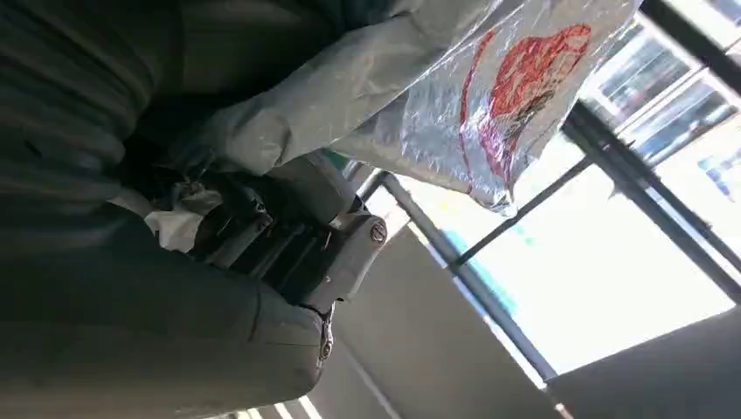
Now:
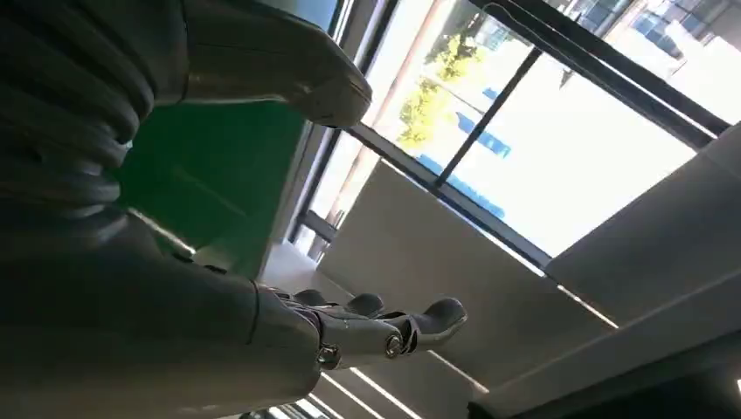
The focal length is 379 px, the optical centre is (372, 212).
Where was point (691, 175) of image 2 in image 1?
[726, 330]
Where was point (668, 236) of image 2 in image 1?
[689, 388]
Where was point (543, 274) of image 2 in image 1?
[543, 387]
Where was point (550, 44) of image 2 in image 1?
[601, 158]
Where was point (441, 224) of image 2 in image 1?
[451, 303]
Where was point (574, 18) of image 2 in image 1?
[628, 142]
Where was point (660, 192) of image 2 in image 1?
[687, 337]
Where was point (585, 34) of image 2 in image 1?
[637, 159]
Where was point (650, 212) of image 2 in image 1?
[673, 356]
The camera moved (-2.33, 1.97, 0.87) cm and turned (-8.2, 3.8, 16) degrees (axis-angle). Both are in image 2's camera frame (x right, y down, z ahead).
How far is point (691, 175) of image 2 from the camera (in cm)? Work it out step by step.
Same point in image 1: (726, 330)
Lens distortion: small
Without the rotation = (726, 330) rotated by (8.2, -3.8, -16) degrees = (687, 178)
Parallax in x = 687 - 691 = -4 px, too small to triangulate
Depth ≈ 204.8 cm
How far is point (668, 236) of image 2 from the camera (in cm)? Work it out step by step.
Same point in image 1: (689, 388)
Lens distortion: small
Without the rotation = (689, 388) rotated by (8.2, -3.8, -16) degrees = (664, 239)
Parallax in x = 664 - 668 = -4 px, too small to triangulate
Depth ≈ 224.7 cm
